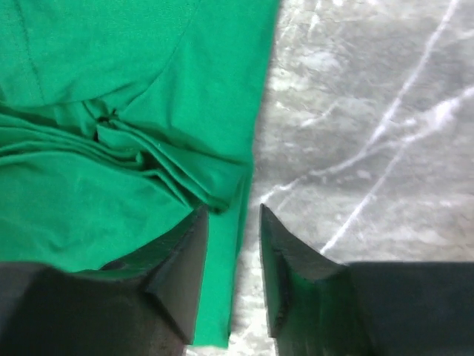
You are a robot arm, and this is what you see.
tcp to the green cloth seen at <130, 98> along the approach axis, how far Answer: I'd say 5.5 cm.
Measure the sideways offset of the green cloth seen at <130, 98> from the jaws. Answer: My estimate is 5.8 cm left.
